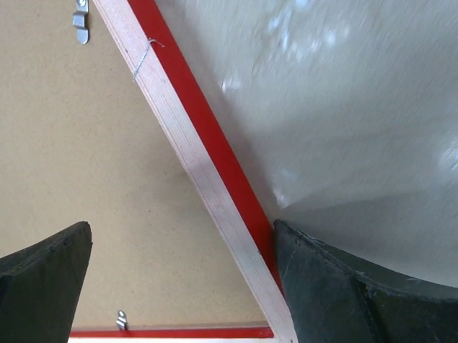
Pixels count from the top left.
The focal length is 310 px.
Q: What's the remaining forward stroke to the small metal clip seen at (80, 14)?
A: 8.3 cm
Q: Is the small metal clip seen at (80, 14) leftwards compared to the claw? Answer yes or no.
A: Yes
